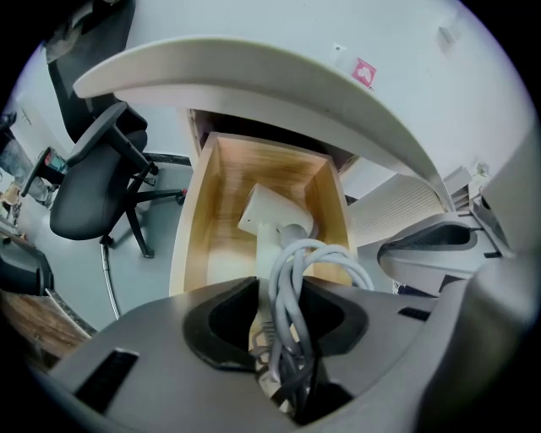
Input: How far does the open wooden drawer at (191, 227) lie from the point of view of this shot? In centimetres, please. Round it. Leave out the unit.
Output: 11
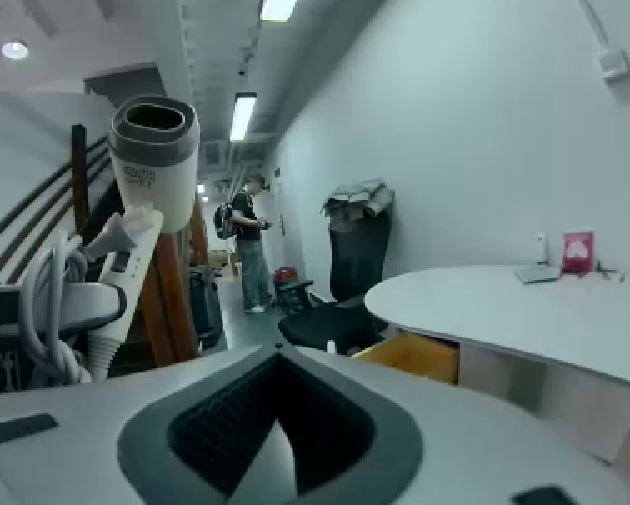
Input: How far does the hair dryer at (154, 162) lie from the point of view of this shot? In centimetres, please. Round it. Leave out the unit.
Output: 14
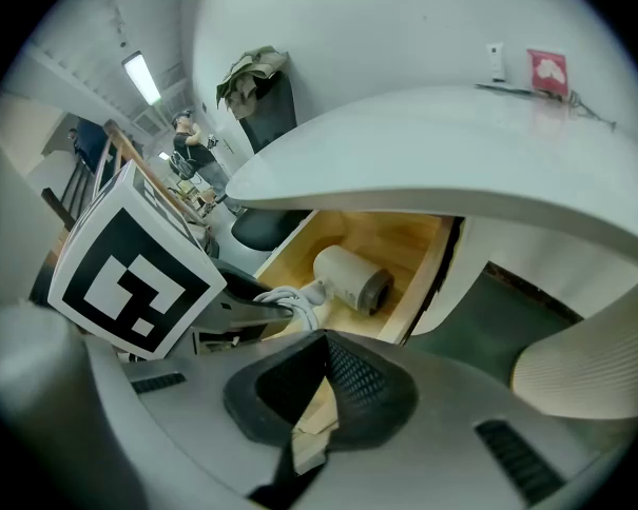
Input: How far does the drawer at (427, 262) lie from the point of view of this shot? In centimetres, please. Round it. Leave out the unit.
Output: 14
